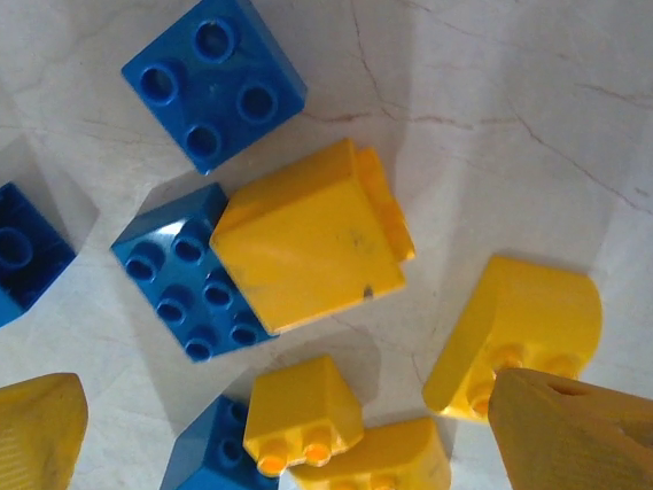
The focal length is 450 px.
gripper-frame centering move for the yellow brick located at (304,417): 0.006 meters to the right, then 0.047 meters down
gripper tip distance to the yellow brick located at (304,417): 0.059 meters
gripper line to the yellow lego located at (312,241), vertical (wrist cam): 0.023 meters up
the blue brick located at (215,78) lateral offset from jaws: 0.017 meters to the left
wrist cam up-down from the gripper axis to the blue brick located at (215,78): 0.057 meters up
